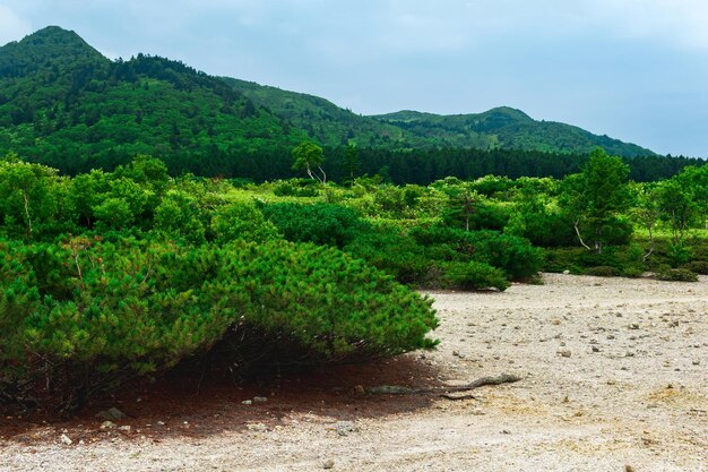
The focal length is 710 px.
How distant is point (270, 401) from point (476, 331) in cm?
445

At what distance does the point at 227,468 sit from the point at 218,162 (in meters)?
67.8

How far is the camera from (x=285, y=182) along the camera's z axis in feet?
181

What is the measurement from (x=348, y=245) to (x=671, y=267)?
9642 millimetres

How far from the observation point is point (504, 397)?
6.23 m

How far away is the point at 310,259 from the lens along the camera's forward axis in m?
6.88

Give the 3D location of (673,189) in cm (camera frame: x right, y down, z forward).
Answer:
(961, -140, 2136)

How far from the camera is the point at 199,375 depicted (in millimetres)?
5863

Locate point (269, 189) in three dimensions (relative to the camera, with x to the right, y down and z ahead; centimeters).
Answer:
(-598, -329, 5034)

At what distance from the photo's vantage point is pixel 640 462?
4.35 metres

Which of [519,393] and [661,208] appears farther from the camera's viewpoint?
[661,208]

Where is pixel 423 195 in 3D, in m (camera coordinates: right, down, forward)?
(3.89, -2.28, 39.69)

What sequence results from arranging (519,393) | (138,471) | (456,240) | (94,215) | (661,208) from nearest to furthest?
1. (138,471)
2. (519,393)
3. (94,215)
4. (456,240)
5. (661,208)

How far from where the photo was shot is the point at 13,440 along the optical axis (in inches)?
180

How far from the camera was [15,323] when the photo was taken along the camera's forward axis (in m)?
4.69

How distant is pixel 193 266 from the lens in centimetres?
581

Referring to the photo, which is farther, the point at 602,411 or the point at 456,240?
the point at 456,240

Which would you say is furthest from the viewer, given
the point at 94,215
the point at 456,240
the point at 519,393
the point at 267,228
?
the point at 456,240

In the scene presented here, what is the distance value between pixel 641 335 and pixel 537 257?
8.24 m

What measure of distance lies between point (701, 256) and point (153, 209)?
57.4 ft

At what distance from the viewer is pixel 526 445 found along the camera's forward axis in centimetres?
470

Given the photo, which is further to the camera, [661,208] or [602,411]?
[661,208]

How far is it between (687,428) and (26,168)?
24.9 ft
